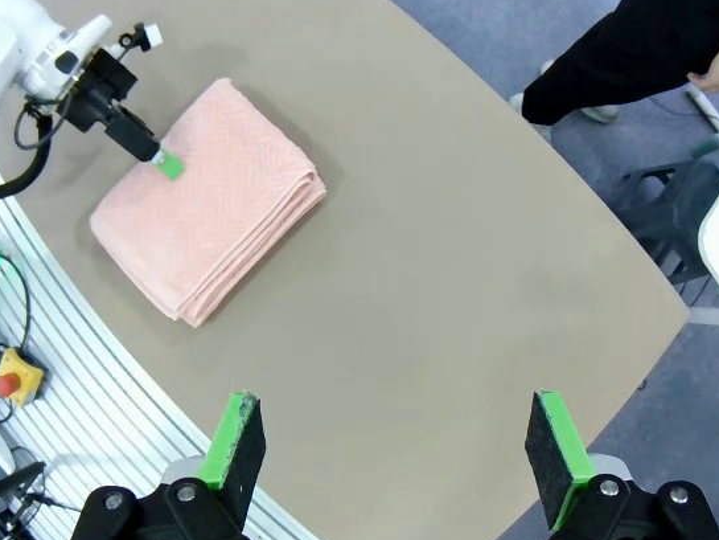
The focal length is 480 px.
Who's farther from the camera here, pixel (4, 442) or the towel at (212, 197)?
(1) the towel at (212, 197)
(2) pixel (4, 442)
2
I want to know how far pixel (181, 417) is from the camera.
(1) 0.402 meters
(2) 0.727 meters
2
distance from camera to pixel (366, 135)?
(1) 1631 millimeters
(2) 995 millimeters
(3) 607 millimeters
3
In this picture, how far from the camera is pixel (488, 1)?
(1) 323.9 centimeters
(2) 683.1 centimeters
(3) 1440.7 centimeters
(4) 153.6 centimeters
4
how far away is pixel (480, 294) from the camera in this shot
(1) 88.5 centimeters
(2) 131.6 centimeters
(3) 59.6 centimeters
3
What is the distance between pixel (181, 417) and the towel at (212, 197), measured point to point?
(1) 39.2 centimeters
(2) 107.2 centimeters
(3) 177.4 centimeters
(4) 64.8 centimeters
1
